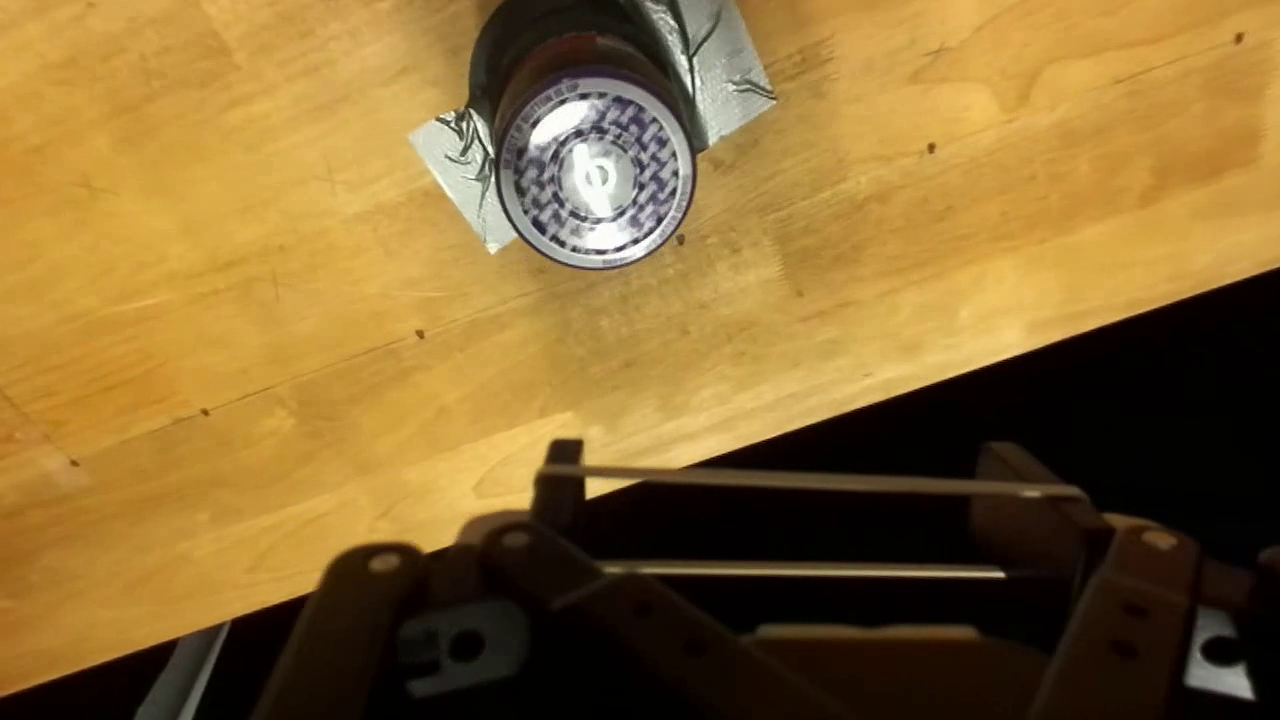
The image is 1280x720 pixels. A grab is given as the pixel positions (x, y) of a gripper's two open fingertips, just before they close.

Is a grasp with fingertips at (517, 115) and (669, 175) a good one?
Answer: No

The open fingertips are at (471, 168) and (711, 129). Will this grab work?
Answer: Yes

